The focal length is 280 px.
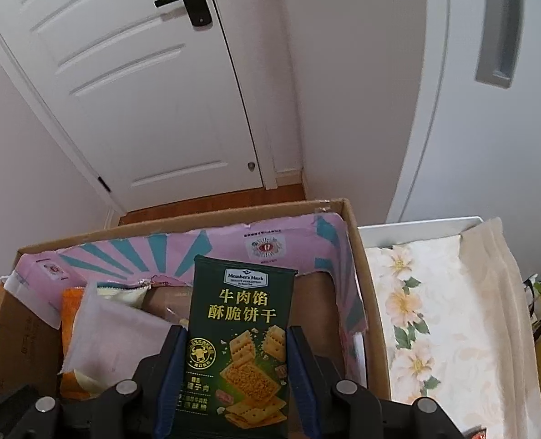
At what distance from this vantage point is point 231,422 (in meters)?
0.086

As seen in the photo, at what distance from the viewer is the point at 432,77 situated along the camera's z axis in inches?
6.22

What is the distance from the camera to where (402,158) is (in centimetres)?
22.7

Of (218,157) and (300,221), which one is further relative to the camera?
(218,157)

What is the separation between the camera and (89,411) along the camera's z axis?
0.053 meters

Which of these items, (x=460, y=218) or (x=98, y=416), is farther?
(x=460, y=218)

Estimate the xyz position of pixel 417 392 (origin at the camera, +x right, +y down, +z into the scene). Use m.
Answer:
(0.135, 0.140, 0.183)

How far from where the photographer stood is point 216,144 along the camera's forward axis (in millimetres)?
1133

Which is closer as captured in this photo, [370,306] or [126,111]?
[370,306]

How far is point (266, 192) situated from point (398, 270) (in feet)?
3.677

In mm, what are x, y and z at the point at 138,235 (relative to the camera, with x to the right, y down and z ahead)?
(-99, 10, 194)

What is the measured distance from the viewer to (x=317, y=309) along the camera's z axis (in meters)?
0.233

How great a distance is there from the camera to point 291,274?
0.134 metres

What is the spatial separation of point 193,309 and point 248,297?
2.5cm

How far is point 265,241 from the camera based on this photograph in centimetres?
20.5

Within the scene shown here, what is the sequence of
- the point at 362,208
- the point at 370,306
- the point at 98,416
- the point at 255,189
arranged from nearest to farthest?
the point at 98,416
the point at 370,306
the point at 362,208
the point at 255,189

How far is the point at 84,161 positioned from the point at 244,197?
785 mm

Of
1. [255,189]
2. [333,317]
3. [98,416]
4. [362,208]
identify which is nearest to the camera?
[98,416]

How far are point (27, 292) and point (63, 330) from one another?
0.205 ft

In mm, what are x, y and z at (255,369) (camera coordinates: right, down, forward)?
(-5, 60, 101)

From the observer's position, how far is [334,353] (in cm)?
20.2

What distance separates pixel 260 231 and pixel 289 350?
0.343ft

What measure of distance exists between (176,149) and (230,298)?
1128 mm
